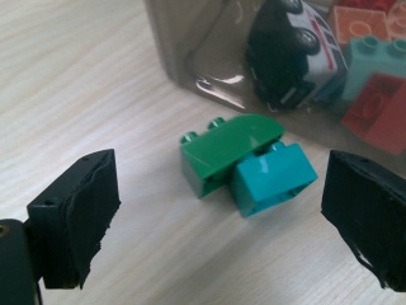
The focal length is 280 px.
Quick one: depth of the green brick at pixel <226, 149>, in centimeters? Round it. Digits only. 13
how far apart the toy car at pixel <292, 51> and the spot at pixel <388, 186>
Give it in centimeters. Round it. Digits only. 9
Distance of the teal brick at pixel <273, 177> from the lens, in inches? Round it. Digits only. 5
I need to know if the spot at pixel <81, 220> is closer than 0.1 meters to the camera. yep
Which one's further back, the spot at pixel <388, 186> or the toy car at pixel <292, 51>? toy car at pixel <292, 51>
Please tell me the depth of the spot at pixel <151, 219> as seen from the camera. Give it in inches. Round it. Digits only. 6
